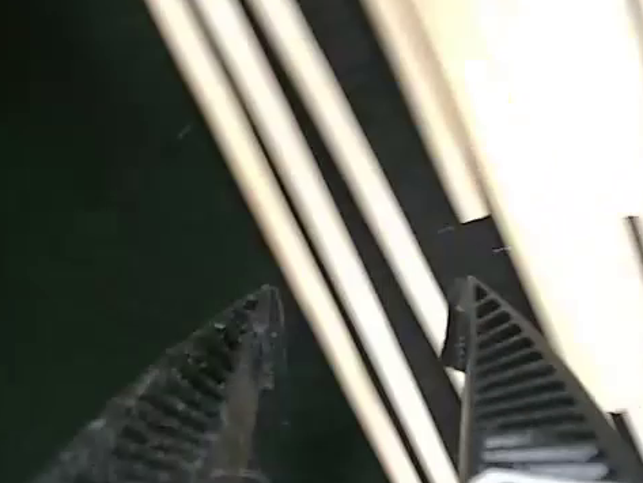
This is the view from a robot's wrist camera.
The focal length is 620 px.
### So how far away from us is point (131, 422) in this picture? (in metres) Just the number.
0.094

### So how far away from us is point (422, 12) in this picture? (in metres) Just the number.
0.145

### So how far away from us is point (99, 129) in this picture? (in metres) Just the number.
0.144

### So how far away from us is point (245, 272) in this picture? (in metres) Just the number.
0.152

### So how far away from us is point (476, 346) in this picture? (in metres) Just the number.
0.110

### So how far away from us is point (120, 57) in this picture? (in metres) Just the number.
0.141

